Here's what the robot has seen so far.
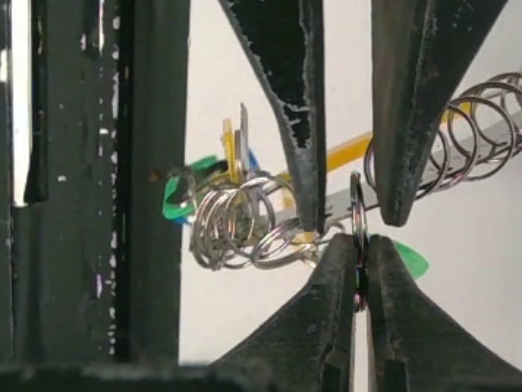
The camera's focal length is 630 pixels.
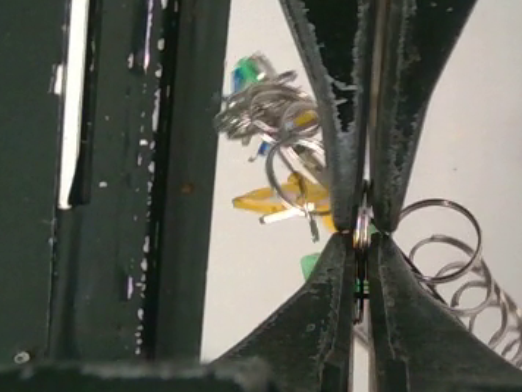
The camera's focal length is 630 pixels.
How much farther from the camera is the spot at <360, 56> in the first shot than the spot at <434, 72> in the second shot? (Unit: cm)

28.8 cm

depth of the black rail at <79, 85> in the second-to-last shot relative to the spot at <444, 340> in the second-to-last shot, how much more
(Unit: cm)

31.3 cm

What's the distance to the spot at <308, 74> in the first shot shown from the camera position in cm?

10.7 cm

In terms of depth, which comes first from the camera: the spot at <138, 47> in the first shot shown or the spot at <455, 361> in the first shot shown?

the spot at <455, 361> in the first shot shown

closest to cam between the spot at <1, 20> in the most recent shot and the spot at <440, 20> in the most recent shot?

the spot at <440, 20> in the most recent shot

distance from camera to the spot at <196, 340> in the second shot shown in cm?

46.3 cm

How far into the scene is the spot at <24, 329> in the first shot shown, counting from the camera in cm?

42.8 cm

